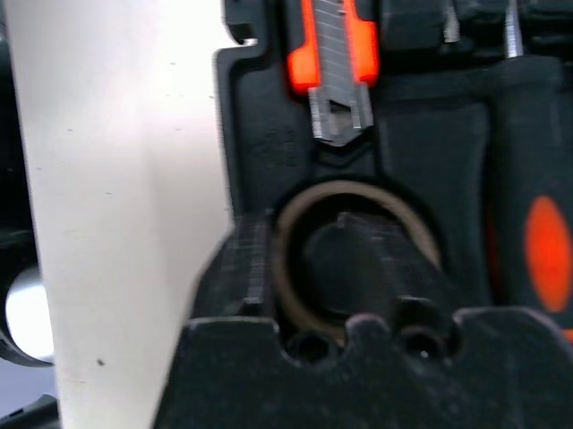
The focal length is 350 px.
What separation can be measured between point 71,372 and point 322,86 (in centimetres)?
13.6

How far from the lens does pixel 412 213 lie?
0.336ft

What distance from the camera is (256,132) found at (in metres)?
0.106

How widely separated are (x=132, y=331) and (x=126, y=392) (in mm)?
23

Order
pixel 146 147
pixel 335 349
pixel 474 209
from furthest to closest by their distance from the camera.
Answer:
pixel 146 147, pixel 474 209, pixel 335 349

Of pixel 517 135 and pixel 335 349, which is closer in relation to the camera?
pixel 335 349

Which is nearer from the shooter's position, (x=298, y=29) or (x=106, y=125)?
(x=298, y=29)

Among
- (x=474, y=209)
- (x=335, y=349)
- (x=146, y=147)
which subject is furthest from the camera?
(x=146, y=147)

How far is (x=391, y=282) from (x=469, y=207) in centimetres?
4.9

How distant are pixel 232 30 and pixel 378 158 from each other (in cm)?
6.1

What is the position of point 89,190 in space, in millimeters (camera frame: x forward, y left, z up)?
(136, 75, 9)

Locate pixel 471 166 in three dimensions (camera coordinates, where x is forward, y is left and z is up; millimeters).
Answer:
(104, -56, 14)

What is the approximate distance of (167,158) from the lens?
0.442ft

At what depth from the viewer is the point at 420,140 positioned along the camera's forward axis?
4.13 inches

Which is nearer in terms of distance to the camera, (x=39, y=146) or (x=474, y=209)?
(x=474, y=209)

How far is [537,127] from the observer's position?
103 millimetres

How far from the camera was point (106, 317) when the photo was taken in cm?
13.2

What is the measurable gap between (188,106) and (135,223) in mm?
49

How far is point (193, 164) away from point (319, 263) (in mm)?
62

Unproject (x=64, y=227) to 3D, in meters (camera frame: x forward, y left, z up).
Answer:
(0.135, 0.084, -0.006)

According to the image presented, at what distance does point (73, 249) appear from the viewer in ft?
0.441

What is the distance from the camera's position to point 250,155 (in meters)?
0.106

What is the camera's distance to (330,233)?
10.6cm
